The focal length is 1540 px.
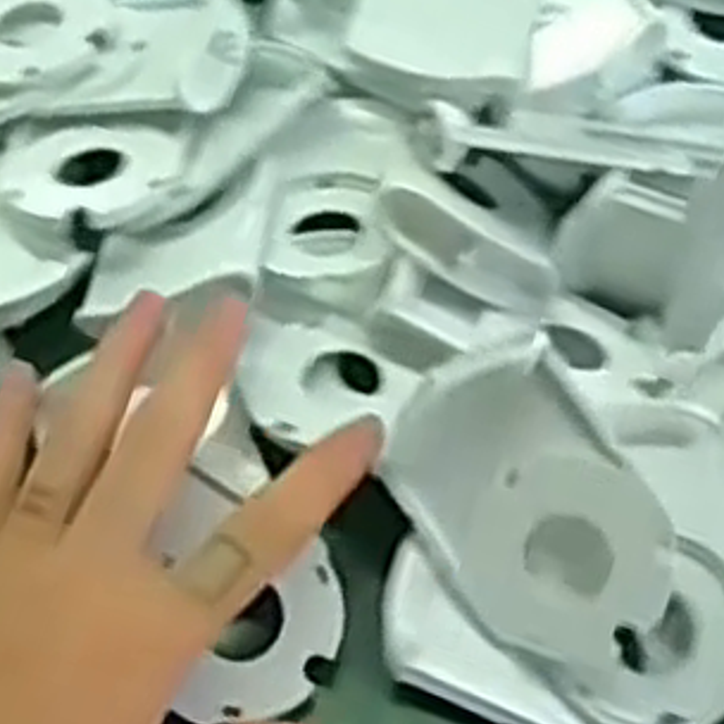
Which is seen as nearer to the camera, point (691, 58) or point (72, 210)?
point (72, 210)

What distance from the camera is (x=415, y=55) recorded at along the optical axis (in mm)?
504

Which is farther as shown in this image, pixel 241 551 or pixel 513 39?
pixel 513 39

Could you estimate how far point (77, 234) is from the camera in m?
0.477

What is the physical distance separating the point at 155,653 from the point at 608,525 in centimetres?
11.8

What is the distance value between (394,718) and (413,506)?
0.057 metres

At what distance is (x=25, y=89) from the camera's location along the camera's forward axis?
1.624 ft

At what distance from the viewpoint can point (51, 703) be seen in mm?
371

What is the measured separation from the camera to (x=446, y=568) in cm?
41.8

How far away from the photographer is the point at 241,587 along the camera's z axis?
38.9 centimetres

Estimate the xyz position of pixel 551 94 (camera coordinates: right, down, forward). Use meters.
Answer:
(0.062, -0.088, 0.498)

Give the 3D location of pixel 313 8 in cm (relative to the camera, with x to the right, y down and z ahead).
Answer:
(-1.7, -12.4, 53.4)

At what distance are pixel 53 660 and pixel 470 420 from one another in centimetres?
12.1

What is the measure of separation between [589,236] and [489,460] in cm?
8.2

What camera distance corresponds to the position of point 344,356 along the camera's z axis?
45.6 centimetres

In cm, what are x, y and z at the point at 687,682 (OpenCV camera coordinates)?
(8.5, 8.3, 40.9)

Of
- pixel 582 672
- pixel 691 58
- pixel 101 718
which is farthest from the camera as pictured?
pixel 691 58

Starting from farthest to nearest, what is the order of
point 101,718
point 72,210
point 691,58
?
point 691,58 > point 72,210 > point 101,718

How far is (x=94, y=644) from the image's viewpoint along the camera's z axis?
380 millimetres

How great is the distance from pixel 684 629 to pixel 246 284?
0.507 ft

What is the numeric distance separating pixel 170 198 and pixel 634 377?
0.495 feet

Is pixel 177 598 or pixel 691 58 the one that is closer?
pixel 177 598

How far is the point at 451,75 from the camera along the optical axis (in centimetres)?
50.4
